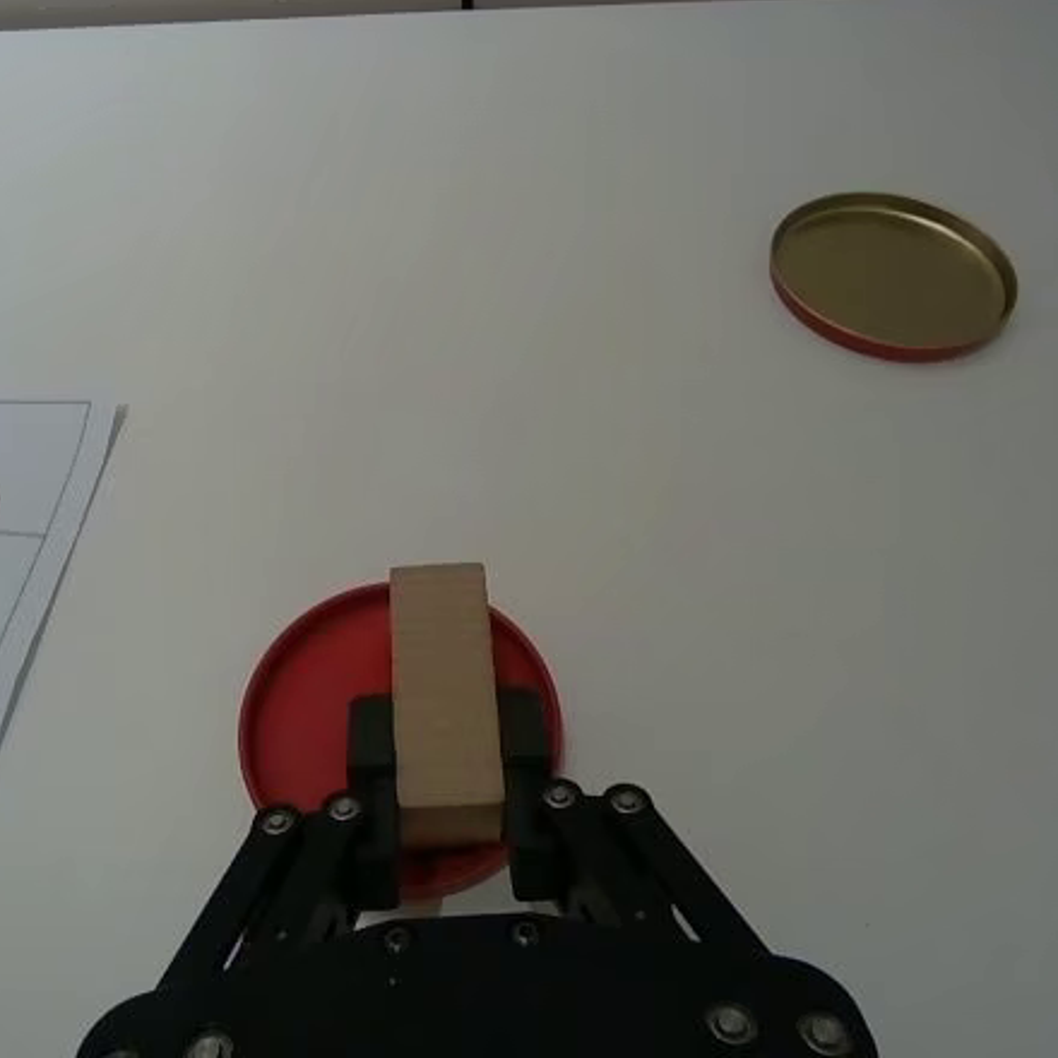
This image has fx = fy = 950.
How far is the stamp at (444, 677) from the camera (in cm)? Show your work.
Physical size ≈ 4.9 cm
Edges: (439, 566), (453, 847)
Size in the image = √((453 − 439)² + (847 − 566)²) = 281 px
Distance from the camera = focal length × physical size ÷ size in the image = 950 × 4.9 ÷ 281 = 16.6 cm
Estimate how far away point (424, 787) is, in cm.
15.7
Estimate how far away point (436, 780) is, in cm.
15.8
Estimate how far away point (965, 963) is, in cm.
17.5
